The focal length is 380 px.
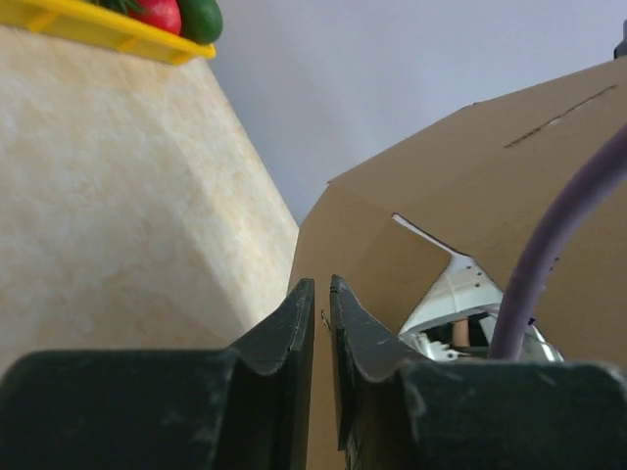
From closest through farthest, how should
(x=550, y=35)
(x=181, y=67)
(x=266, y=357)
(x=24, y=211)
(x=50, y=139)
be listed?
1. (x=266, y=357)
2. (x=24, y=211)
3. (x=50, y=139)
4. (x=181, y=67)
5. (x=550, y=35)

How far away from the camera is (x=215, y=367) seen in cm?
3.6

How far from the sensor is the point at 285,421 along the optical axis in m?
0.067

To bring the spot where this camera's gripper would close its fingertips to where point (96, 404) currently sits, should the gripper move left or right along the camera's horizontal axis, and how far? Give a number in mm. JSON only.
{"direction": "left", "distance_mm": 20}

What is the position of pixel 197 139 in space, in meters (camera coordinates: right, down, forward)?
(-0.186, -0.148, 0.588)

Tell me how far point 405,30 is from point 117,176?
0.611m

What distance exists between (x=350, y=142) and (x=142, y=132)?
0.472 metres

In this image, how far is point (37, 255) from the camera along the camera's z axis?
0.942ft

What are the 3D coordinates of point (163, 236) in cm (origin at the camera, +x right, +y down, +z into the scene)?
(-17.5, 0.1, 42.9)

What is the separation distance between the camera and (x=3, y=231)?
0.271 m

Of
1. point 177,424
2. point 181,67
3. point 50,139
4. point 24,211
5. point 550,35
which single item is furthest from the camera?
point 550,35

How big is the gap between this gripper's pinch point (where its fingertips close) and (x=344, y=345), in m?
0.063

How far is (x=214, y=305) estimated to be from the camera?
46.8cm

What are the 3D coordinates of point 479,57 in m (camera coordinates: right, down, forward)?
(0.314, -0.348, 0.739)

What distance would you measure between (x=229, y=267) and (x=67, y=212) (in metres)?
0.236

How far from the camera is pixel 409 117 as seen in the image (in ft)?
2.629

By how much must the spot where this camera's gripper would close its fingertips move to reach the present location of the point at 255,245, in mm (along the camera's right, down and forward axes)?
(-106, -3, 485)

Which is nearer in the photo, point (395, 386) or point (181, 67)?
point (395, 386)

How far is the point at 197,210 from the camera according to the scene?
1.685ft

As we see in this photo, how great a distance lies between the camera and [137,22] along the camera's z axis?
466 mm

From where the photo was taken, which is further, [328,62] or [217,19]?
[328,62]

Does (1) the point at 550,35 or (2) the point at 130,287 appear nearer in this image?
(2) the point at 130,287

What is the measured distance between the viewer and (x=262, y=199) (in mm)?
731

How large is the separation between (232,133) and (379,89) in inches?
12.36

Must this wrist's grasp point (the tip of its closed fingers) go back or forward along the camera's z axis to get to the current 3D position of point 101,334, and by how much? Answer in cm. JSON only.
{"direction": "forward", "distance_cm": 16.2}

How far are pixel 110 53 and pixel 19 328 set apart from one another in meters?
0.359

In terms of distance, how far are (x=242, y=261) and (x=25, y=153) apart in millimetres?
309
